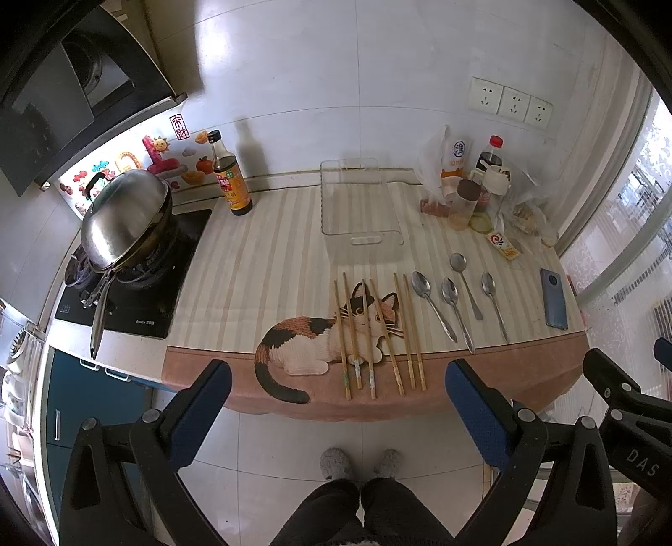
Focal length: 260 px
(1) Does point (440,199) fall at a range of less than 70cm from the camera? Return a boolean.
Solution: true
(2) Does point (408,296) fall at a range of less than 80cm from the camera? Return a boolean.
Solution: true
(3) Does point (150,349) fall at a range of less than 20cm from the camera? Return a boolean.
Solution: false
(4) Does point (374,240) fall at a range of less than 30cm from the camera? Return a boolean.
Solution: false
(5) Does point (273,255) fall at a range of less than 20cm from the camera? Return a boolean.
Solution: false
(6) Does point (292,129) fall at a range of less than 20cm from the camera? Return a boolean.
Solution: false
